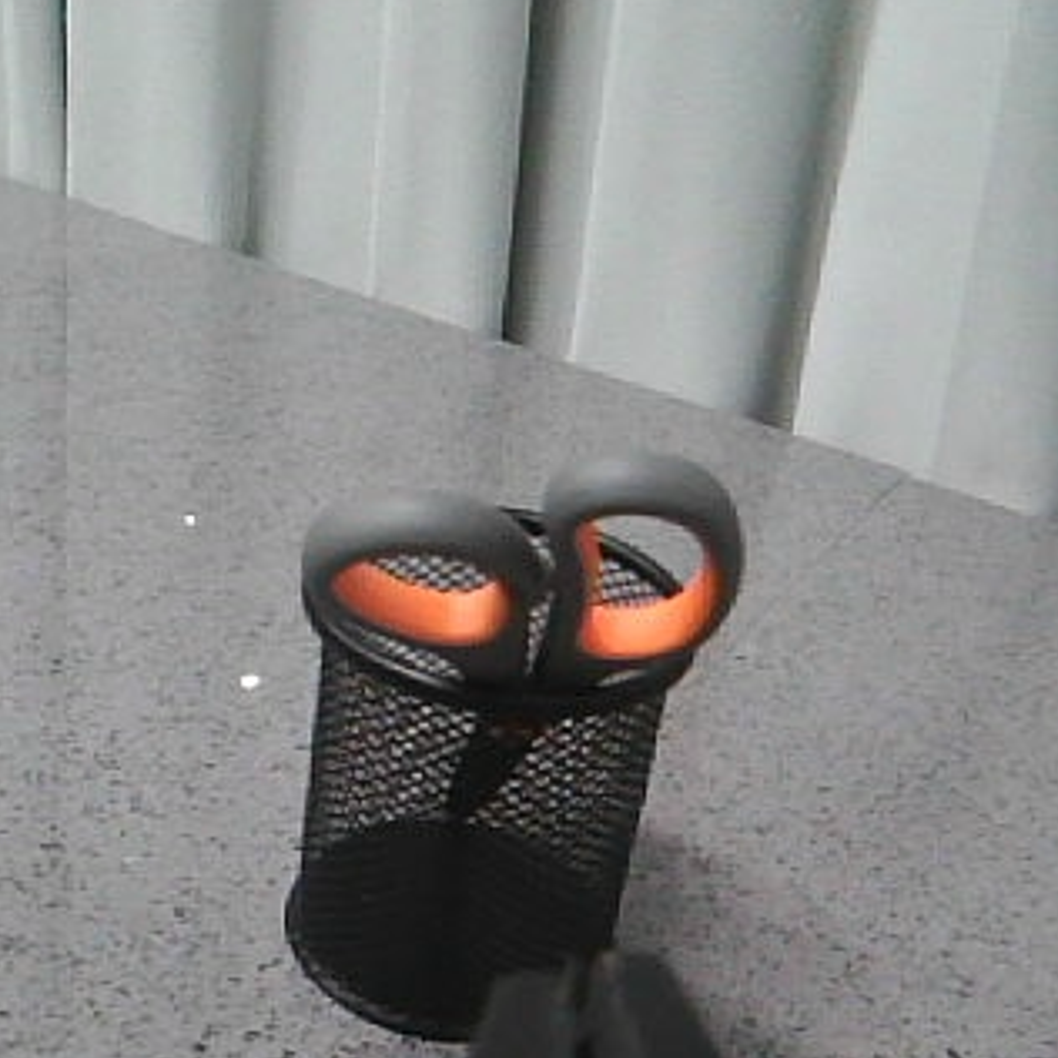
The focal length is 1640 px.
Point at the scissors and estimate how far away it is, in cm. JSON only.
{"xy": [400, 540], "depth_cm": 29.4}
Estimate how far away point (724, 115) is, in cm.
72.7
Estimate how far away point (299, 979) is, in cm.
38.3
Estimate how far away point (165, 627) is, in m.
0.514
